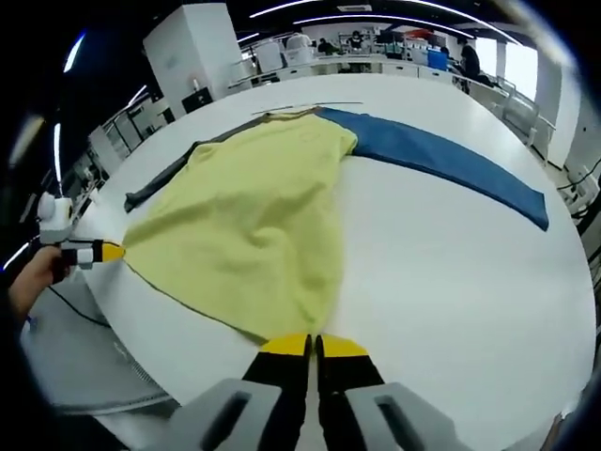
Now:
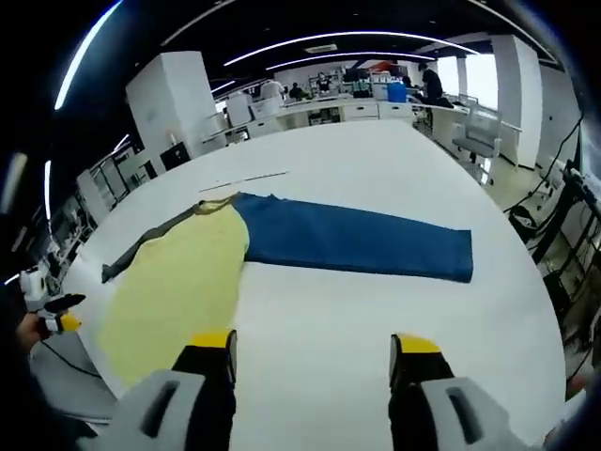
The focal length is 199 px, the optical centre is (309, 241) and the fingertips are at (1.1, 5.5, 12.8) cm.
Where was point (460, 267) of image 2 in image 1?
[540, 216]
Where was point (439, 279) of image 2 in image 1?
[525, 217]
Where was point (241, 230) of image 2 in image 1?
[340, 130]
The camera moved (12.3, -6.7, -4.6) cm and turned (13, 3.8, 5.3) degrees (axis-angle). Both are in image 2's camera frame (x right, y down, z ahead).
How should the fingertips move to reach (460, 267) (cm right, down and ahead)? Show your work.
Same point in image 1: (540, 216)
Lens distortion: too large to triangulate
Estimated depth: about 18.3 cm
Right of the camera: about 17.8 cm
Down from the camera: about 3.0 cm
Offset = (right, down, depth) - fingertips = (17.8, 3.0, 18.3) - (1.1, 5.5, 12.8) = (16.7, -2.5, 5.5) cm
Between the fingers? no
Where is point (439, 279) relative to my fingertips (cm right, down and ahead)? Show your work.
Same point in image 1: (525, 217)
Lens distortion: too large to triangulate
Estimated depth: about 18.3 cm
Right of the camera: about 14.2 cm
Down from the camera: about 4.2 cm
Offset = (right, down, depth) - fingertips = (14.2, 4.2, 18.3) - (1.1, 5.5, 12.8) = (13.1, -1.3, 5.5) cm
Between the fingers? no
